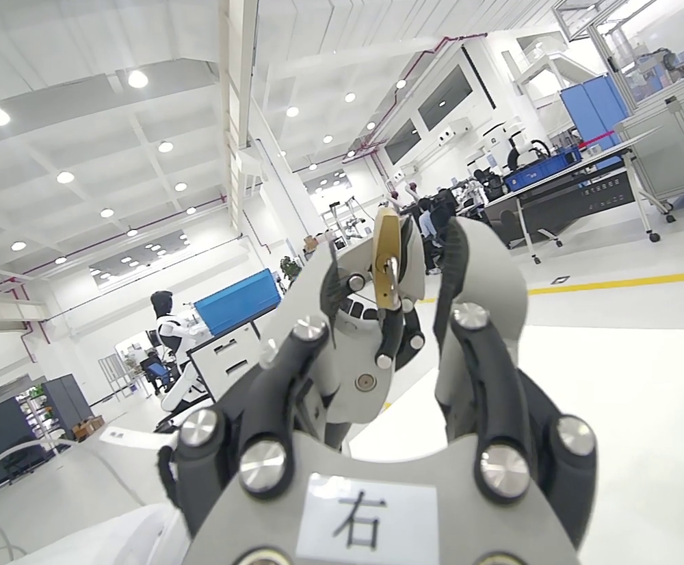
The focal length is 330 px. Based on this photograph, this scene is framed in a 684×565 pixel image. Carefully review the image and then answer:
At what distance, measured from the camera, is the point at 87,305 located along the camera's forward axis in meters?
6.73

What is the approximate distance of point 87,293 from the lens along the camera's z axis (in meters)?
6.70

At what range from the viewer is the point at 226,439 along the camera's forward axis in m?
0.09

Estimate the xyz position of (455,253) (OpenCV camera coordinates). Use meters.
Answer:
(0.041, -0.011, 0.114)

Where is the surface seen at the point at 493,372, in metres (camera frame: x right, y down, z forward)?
(0.039, 0.023, 0.084)

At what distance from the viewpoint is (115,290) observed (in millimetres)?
6778

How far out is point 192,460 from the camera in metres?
0.08

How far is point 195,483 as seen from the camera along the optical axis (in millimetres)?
79

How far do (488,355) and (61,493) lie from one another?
5.52 meters

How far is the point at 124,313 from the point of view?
6.83 meters

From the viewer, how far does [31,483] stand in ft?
15.12
